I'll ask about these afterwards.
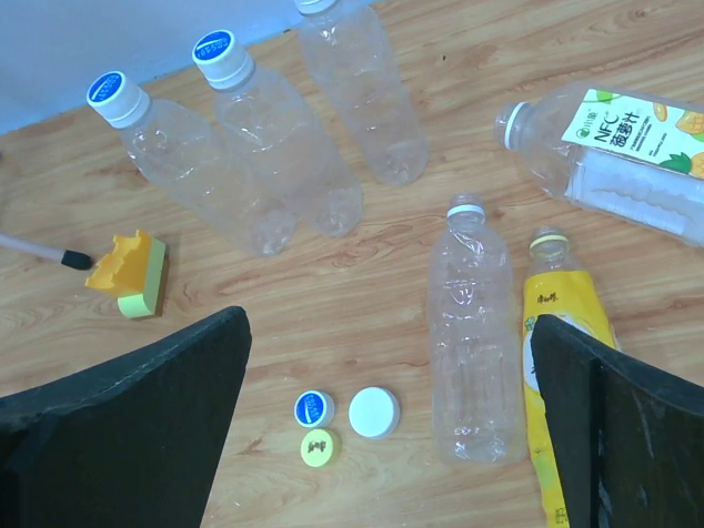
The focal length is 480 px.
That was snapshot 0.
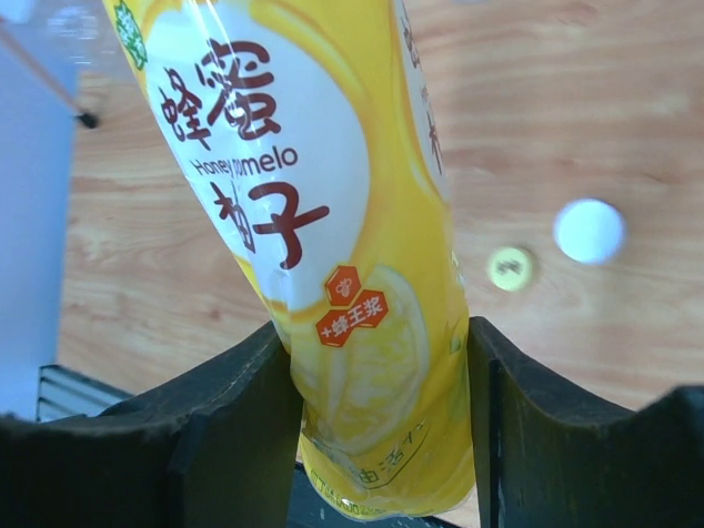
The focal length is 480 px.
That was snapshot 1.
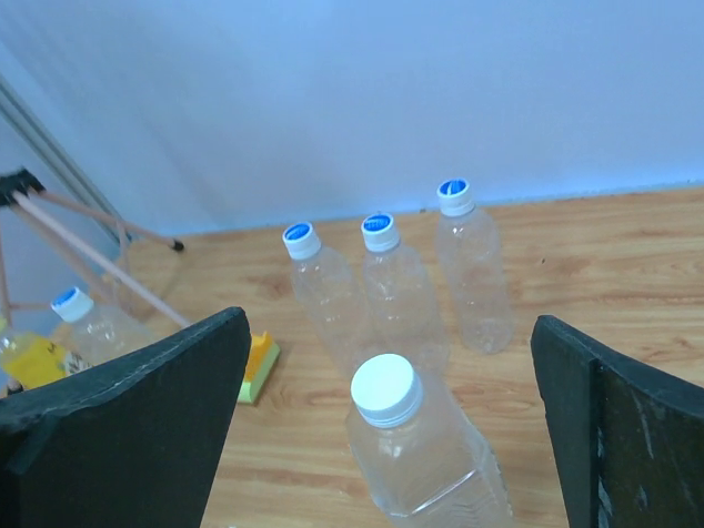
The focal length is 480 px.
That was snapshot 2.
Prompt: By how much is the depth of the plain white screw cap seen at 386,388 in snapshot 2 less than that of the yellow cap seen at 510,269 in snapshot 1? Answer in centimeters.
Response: 5.5 cm

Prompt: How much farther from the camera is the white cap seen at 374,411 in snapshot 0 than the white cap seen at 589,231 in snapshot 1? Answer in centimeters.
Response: 8.4 cm

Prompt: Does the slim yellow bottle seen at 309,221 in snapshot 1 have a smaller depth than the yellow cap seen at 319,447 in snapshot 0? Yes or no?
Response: yes

